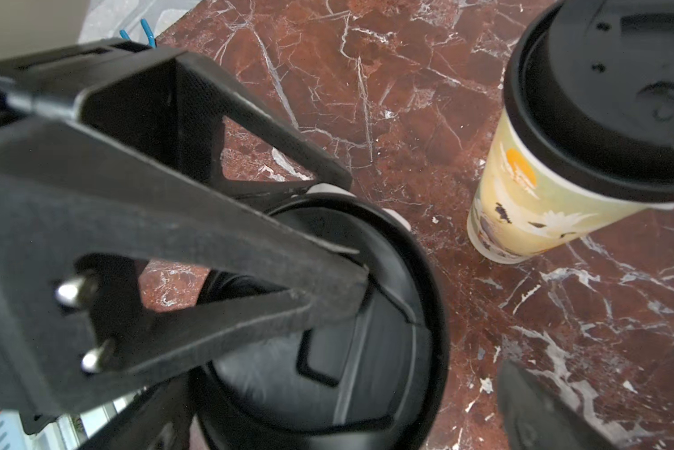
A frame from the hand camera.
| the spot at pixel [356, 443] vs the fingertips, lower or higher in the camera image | lower |
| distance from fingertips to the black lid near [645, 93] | 133 mm |
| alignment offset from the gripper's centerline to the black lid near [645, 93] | right 101 mm and up 73 mm |
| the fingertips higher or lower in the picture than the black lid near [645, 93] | lower |
